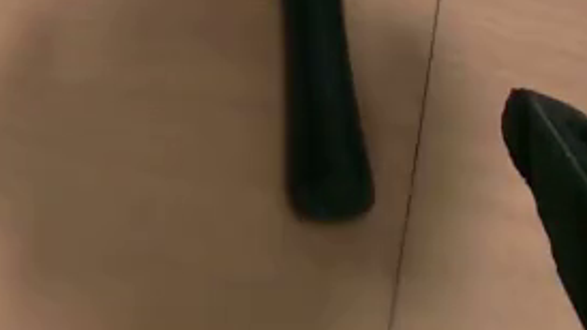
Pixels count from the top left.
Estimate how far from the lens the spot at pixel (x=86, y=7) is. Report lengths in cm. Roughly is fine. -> 19 centimeters
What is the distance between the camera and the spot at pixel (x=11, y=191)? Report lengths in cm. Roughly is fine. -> 17 centimeters
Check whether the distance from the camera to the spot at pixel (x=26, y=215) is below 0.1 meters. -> no
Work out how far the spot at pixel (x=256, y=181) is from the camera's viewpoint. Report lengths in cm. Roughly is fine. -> 18 centimeters
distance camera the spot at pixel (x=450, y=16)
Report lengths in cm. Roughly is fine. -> 20 centimeters
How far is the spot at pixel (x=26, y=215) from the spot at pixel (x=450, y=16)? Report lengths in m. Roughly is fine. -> 0.13 meters
